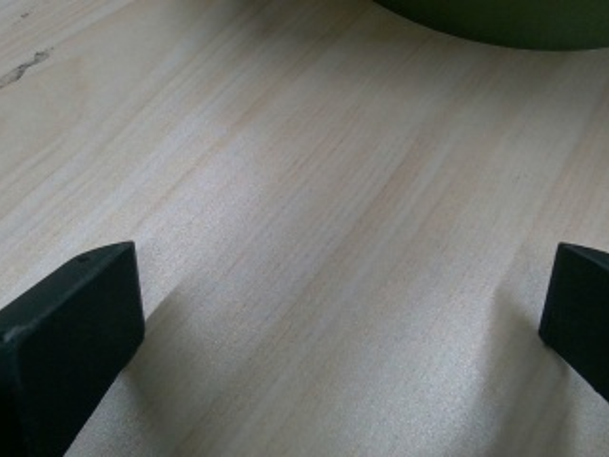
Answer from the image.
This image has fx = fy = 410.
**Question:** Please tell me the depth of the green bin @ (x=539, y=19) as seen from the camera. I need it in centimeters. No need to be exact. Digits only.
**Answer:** 13

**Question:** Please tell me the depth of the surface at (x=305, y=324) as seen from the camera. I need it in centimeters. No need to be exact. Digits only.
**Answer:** 10

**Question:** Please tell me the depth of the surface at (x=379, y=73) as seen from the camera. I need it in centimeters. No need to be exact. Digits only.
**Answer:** 14

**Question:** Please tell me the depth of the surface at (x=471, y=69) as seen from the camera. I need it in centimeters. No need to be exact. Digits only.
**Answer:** 14

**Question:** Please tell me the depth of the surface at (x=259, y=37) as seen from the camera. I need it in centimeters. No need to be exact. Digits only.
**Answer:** 15

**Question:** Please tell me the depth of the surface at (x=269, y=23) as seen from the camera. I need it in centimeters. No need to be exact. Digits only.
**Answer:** 15

